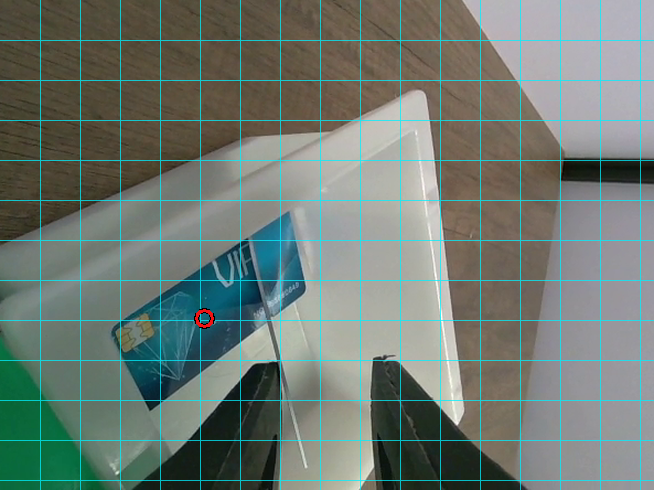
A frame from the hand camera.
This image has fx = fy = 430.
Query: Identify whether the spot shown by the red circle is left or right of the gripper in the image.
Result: Left
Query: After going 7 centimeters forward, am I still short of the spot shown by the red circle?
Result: No
